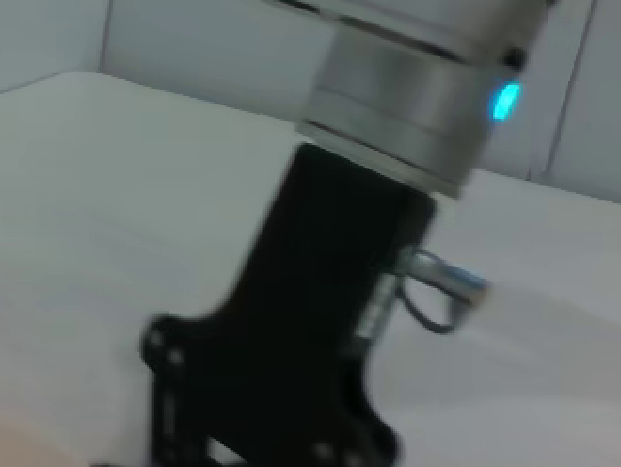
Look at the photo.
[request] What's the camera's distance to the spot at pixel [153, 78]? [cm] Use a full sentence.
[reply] The spot at pixel [153, 78] appears at a camera distance of 100.1 centimetres.
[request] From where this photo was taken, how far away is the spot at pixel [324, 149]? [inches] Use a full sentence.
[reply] The estimated depth of the spot at pixel [324, 149] from the camera is 12.6 inches.
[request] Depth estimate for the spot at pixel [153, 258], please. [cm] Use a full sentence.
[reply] The depth of the spot at pixel [153, 258] is 62.4 centimetres.
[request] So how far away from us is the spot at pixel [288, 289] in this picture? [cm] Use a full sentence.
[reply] In this image, the depth of the spot at pixel [288, 289] is roughly 33.1 centimetres.
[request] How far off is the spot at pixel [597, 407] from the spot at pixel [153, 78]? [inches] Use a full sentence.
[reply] The spot at pixel [153, 78] and the spot at pixel [597, 407] are 21.9 inches apart.
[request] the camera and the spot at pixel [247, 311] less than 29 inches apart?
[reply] yes
